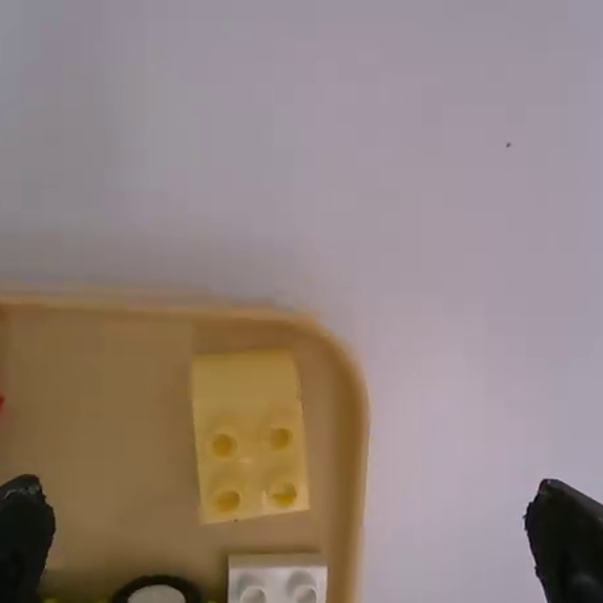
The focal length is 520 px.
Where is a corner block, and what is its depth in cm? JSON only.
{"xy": [250, 441], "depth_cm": 15.3}
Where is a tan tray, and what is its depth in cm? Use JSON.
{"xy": [349, 421], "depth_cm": 17.2}
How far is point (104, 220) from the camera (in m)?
0.167
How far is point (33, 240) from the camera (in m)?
0.164
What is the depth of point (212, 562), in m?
0.170
